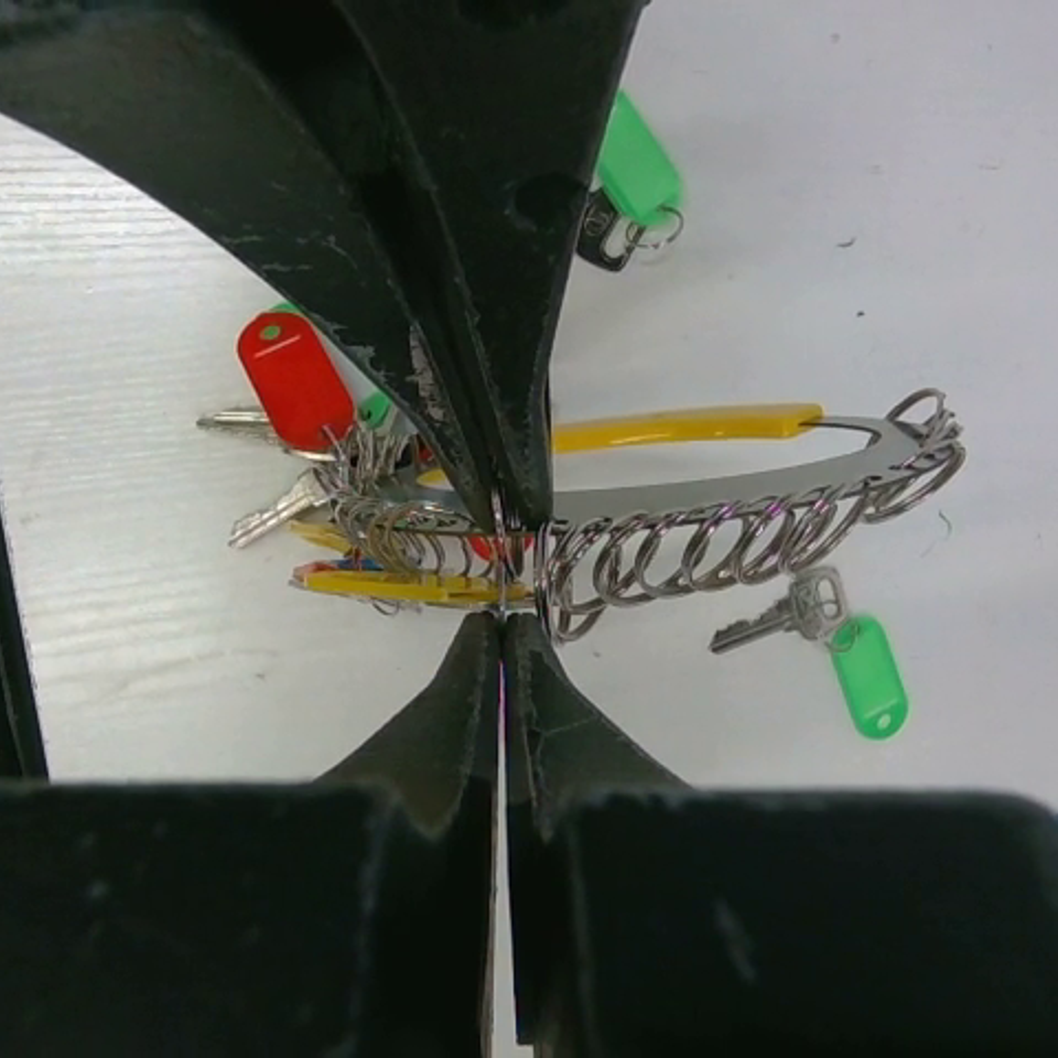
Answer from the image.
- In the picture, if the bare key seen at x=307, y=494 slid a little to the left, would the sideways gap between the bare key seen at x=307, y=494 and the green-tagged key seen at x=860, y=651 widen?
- Yes
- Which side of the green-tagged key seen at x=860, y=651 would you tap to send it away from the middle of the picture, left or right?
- Left
